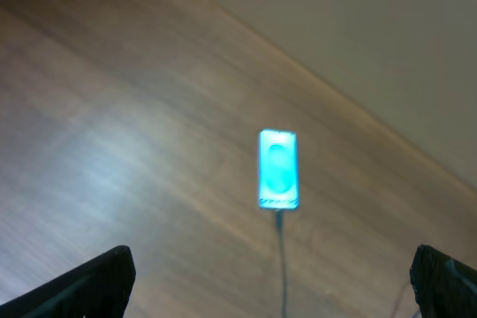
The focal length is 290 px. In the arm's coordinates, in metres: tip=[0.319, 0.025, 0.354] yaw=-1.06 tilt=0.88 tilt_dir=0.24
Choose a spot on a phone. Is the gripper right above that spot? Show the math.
Phone: pixel (277, 164)
Going straight down, the gripper lands at: (197, 270)
Gap right in the image ≈ 0.124 m
Gap up in the image ≈ 0.183 m
Image right, in the arm's axes = (cos(yaw), sin(yaw)) = (cos(-1.06), sin(-1.06)) = (0.489, -0.872)
Image up, in the arm's axes = (-sin(yaw), cos(yaw)) = (0.872, 0.489)
Move = gap right · image right + gap up · image up = 0.124 · (0.489, -0.872) + 0.183 · (0.872, 0.489) = (0.220, -0.019) m
Goal = tip + move = (0.319, 0.025) + (0.220, -0.019) = (0.539, 0.006) m
Length of the move = √(0.220² + (-0.019)²) = 0.221 m
Lined up (within 0.02 m)? 0.221 ≥ 0.02, so no
